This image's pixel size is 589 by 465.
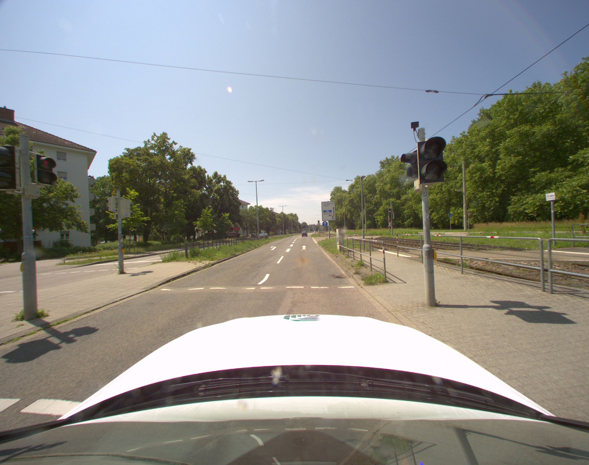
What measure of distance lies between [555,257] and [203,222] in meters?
38.3

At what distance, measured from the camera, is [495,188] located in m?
34.3

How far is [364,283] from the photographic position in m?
6.15

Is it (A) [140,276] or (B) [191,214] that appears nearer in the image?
(A) [140,276]

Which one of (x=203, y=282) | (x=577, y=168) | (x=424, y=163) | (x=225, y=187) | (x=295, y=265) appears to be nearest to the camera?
(x=424, y=163)

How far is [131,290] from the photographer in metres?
5.86

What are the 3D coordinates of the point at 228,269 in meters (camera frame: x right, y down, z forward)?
(-2.94, 1.60, 9.29)

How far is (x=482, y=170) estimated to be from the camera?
36061mm

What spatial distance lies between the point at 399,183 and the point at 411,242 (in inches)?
2340

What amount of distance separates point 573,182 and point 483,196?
33.4ft

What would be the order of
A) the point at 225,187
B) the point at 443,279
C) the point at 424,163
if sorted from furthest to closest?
1. the point at 225,187
2. the point at 443,279
3. the point at 424,163

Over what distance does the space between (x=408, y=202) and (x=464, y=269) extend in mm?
70393

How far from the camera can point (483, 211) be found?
36.7 m

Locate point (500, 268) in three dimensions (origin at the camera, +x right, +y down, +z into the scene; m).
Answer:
(6.56, 1.21, 7.14)

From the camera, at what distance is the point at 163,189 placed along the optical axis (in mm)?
35962

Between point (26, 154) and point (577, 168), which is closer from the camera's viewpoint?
point (26, 154)

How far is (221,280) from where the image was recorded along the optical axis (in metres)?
7.11

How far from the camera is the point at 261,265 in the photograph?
10.2 m

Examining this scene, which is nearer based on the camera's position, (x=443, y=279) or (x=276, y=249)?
(x=443, y=279)

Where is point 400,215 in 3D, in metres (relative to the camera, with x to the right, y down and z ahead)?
(32.73, -4.89, 70.69)

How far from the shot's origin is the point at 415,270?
22.4ft

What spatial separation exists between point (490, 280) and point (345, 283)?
10.9 feet

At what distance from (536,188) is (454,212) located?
38.4ft
